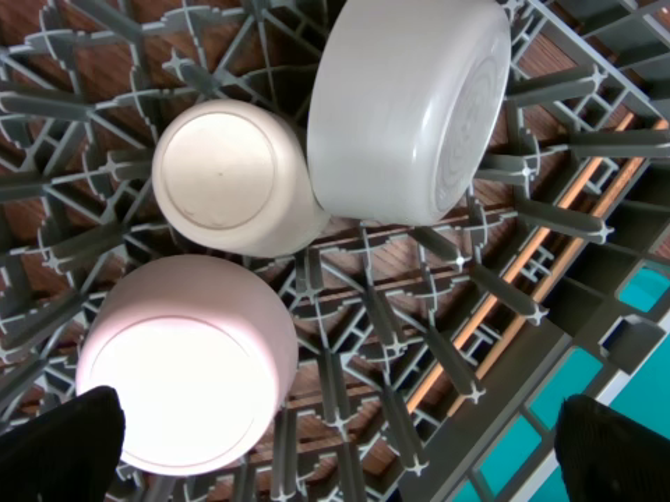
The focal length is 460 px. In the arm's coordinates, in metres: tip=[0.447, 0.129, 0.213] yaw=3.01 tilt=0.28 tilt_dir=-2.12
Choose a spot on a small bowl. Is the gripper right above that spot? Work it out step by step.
Small bowl: at (416, 57)
Where the gripper would land: (305, 244)
Error right in the picture ≈ 0.035 m
Error up in the picture ≈ 0.087 m
Picture right, in the arm's axes = (cos(yaw), sin(yaw)) = (cos(3.01), sin(3.01)) = (-0.991, 0.131)
Picture up, in the arm's axes = (-sin(yaw), cos(yaw)) = (-0.131, -0.991)
Move = error right * picture right + error up * picture up = 0.035 * (-0.991, 0.131) + 0.087 * (-0.131, -0.991) = (-0.046, -0.082) m
New position = tip + move = (0.447, 0.129) + (-0.046, -0.082) = (0.401, 0.047) m
Distance to move = sqrt((-0.046)^2 + (-0.082)^2) = 0.094 m
Lined up (within 0.02 m)? 0.094 >= 0.02, so no
